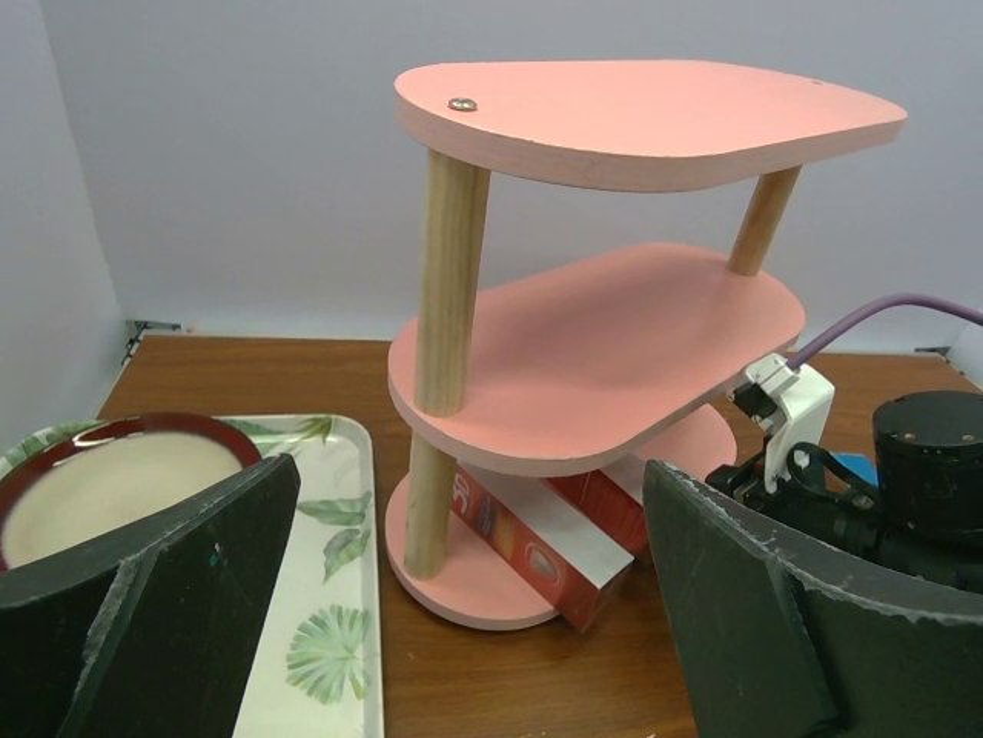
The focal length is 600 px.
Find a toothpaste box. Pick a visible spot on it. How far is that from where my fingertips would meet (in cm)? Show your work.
Where the fingertips would meet: pixel (468, 473), depth ≈ 14.8 cm
Toothpaste box: pixel (572, 561), depth ≈ 41.0 cm
Forward = object depth − fingertip depth = 41.0 − 14.8 = 26.2 cm
Right of the fingertips ≈ 5.7 cm
Down from the fingertips ≈ 10.4 cm
Distance = √(forward² + right² + down²) = √(26.2² + 5.7² + 10.4²) = 28.8 cm
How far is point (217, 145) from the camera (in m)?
0.619
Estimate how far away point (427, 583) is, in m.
0.445
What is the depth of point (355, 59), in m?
0.590
